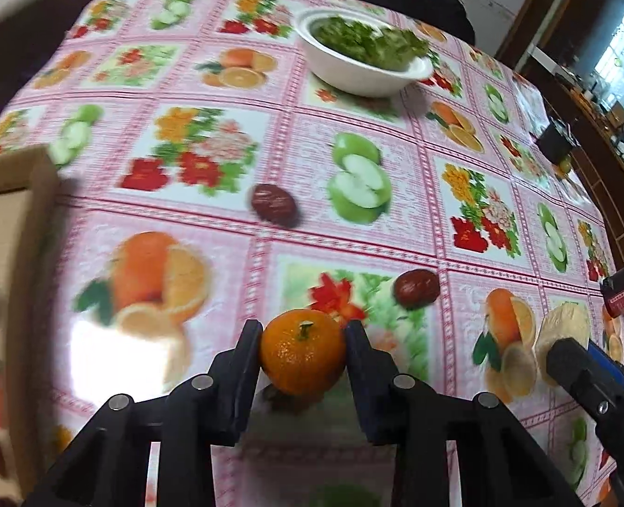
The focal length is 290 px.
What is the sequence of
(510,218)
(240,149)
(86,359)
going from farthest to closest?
(510,218) → (240,149) → (86,359)

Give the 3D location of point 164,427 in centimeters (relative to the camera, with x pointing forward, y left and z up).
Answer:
(5.6, 3.7, -4.5)

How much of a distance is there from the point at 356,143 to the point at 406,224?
8.0 centimetres

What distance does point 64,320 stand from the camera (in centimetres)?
11.6

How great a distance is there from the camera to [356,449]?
0.124 meters

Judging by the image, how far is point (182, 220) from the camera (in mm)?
162

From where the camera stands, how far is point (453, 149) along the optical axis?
256mm

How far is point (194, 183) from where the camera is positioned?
175 millimetres

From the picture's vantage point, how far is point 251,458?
0.369 feet

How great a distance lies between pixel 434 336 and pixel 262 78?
0.268 metres

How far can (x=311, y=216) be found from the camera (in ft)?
0.600

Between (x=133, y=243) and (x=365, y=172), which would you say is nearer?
(x=133, y=243)

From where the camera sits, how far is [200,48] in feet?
0.818

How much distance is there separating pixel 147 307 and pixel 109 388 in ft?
0.167

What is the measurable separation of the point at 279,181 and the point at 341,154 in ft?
0.190

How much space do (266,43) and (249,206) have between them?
239 millimetres

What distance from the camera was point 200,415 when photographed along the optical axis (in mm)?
66

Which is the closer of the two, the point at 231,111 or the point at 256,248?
the point at 256,248

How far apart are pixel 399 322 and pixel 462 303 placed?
5.5 centimetres

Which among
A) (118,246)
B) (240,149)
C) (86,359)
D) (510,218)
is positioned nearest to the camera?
(86,359)

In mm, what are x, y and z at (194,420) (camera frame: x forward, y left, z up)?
(61, 30, -43)

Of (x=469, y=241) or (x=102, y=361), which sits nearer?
(x=102, y=361)

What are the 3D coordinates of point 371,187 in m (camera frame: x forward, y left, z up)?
(0.204, -0.044, 0.048)
